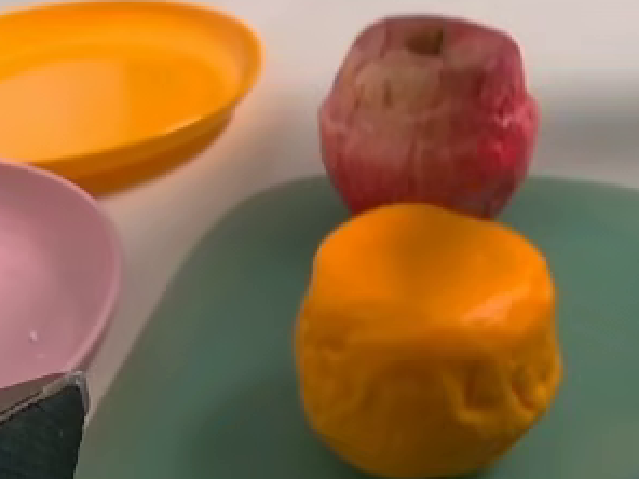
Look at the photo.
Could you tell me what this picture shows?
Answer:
A lumpy orange object and a reddish-pink one that looks like an apple sit at a green surface with rounded corners, with a pink dish and a yellow-orange plate to the left.
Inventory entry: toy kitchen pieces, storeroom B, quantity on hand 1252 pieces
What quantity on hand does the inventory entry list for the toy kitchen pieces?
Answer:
The entry lists 1252 pieces on hand.
What's the z-distance of the spot at pixel x=156, y=128 from the camera? Answer in a sentence.
Answer:
The z-distance from the camera to the spot at pixel x=156, y=128 is 0.399 meters.
What is the distance between the spot at pixel x=22, y=188 and the yellow plate @ x=59, y=83, measured point to point? Answer in a sentence.
Answer:
The actual distance between the spot at pixel x=22, y=188 and the yellow plate @ x=59, y=83 is close to 0.154 meters.
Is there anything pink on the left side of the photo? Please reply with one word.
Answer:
Yes
delta depth the yellow plate @ x=59, y=83 vs the spot at pixel x=497, y=249? Answer in a sentence.
Answer:
Behind the spot at pixel x=497, y=249, at a greater camera distance, sits the yellow plate @ x=59, y=83, by 0.244 meters.
From where the camera stands, is the spot at pixel x=22, y=188 or the spot at pixel x=422, y=467 closer? Answer in a sentence.
Answer:
Checking the spot at pixel x=22, y=188 against the spot at pixel x=422, y=467, the one with less depth is the spot at pixel x=422, y=467.
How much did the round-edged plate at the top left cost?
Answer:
I can't tell its price from a photo.
